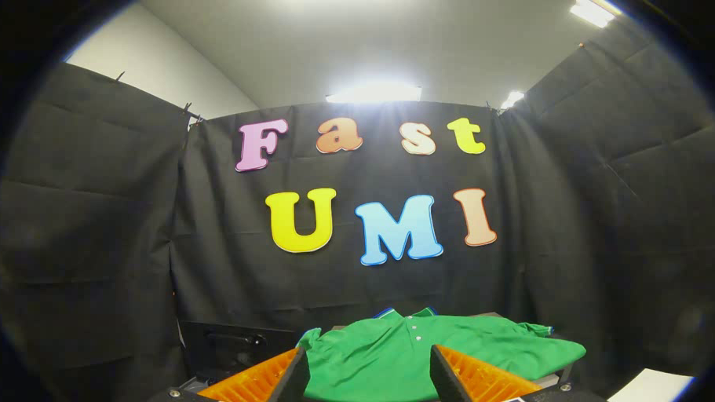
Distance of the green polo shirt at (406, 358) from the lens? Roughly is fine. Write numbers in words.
Twenty-nine centimetres
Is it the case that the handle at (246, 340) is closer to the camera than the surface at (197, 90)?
Yes
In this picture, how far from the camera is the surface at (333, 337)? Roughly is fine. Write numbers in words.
Thirty-eight centimetres
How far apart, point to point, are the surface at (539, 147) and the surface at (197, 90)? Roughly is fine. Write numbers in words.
Two hundred forty-two centimetres
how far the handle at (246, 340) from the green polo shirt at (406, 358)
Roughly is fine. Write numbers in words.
Thirty-nine centimetres
